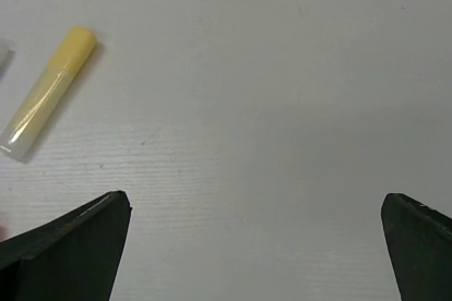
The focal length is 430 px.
### Looking at this picture, how long is the yellow marker near (36, 108)? (in centimetres)
11.6 centimeters

### the yellow marker near (36, 108) how wide
(in centimetres)
2.2 centimeters

### Report the depth value at the yellow marker near (36, 108). (in centimetres)
33.0 centimeters

